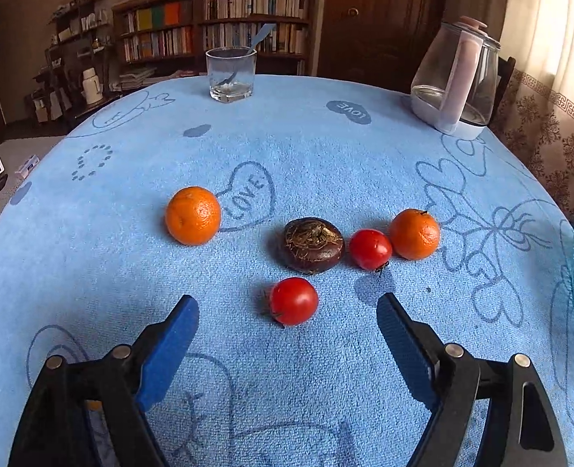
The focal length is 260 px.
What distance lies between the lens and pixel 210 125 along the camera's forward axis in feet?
0.941

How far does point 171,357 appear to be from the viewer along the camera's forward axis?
0.082 metres

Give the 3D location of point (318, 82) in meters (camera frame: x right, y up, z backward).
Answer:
(0.057, 0.272, -0.420)

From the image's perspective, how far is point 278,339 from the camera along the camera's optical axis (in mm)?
141

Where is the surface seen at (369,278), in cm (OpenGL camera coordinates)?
(5.6, -3.1, -17.2)

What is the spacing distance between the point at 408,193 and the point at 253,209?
0.146 m

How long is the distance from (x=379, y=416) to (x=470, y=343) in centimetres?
8.3

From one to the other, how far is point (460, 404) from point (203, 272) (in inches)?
6.13

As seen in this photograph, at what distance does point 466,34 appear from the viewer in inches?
8.97

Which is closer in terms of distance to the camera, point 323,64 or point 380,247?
point 380,247

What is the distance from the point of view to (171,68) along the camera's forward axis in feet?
5.603

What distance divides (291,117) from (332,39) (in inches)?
67.77

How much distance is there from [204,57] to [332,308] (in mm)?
2048

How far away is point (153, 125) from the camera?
0.932 ft

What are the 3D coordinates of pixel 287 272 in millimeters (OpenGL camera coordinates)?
(0, -25, -171)

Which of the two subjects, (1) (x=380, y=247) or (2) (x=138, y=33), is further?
(2) (x=138, y=33)

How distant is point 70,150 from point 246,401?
1.114 ft

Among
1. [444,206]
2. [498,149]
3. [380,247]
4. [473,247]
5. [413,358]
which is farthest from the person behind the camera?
[498,149]

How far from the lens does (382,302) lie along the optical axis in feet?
0.356

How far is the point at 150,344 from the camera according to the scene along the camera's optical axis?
2.95 inches

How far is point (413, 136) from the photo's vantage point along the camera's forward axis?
0.312 meters

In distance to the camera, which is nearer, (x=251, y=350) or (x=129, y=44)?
(x=251, y=350)

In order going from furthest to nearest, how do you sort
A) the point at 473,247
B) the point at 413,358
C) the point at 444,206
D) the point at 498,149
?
1. the point at 498,149
2. the point at 444,206
3. the point at 473,247
4. the point at 413,358
